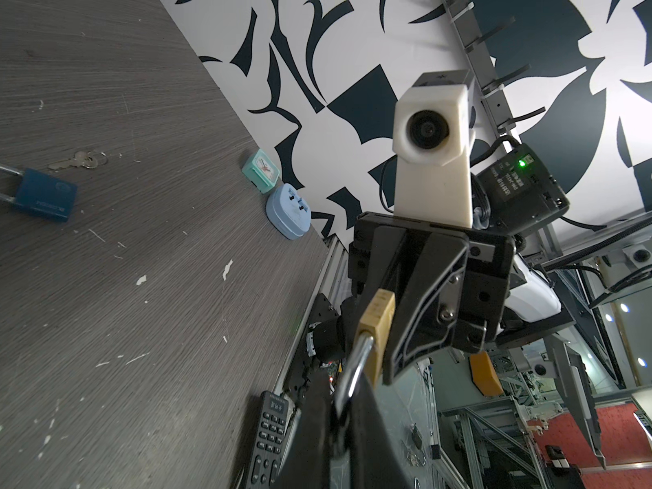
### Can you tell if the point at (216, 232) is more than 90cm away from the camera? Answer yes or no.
no

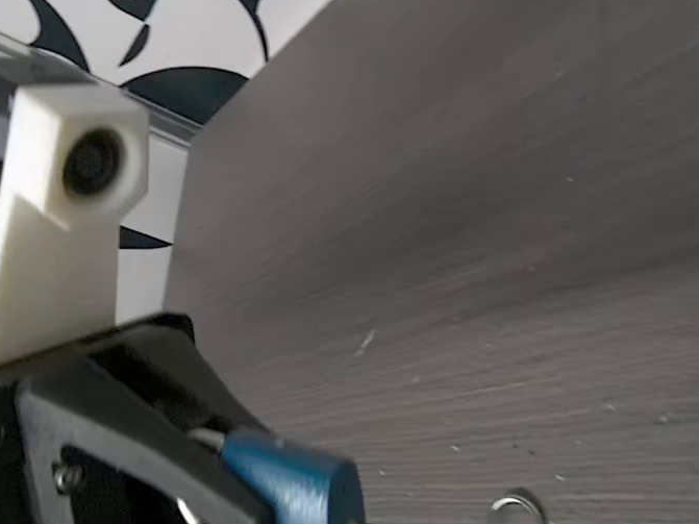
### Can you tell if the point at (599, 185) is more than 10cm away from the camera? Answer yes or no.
yes

